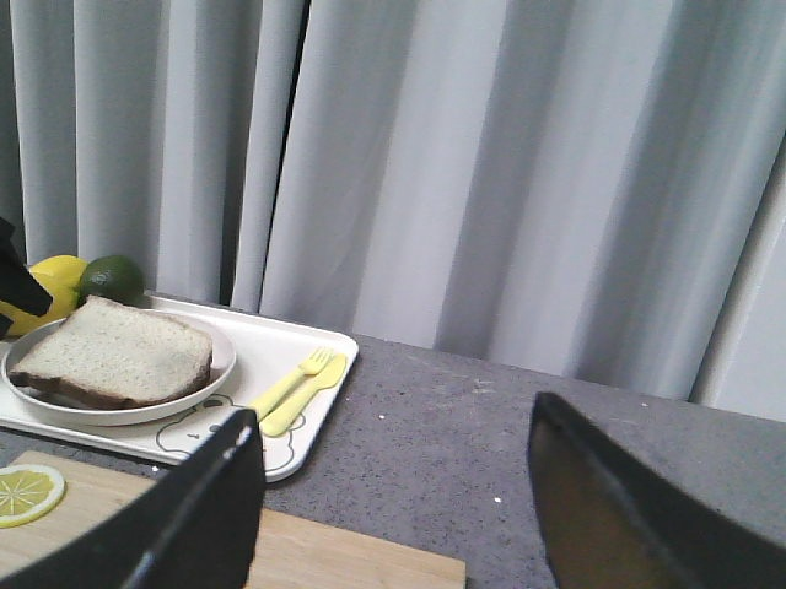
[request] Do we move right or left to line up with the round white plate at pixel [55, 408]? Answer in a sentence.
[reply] For alignment with the round white plate, the direction of travel is left.
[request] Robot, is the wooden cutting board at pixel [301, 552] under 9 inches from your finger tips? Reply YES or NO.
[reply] NO
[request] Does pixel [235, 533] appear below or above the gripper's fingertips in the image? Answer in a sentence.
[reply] In the image, pixel [235, 533] is below the gripper's fingertips.
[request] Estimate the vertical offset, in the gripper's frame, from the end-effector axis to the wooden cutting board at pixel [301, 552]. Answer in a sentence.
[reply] The up/down offset of the wooden cutting board at pixel [301, 552] from the tool axis, in the end effector's frame, is 9.0 inches down.
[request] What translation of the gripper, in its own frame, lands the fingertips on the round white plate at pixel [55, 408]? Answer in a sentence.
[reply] Using the gripper's own axes, the move from the fingertips to the round white plate at pixel [55, 408] is 10.3 inches to the left, 7.3 inches down and 12.0 inches forward.
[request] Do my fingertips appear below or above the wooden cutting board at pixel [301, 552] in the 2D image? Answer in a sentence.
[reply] The fingertips appear above the wooden cutting board at pixel [301, 552] in the 2D image.
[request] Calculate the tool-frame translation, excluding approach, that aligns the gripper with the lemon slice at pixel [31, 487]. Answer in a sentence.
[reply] The alignment correction needed for the lemon slice at pixel [31, 487] in gripper coordinates is 9.5 inches to the left and 7.9 inches down.
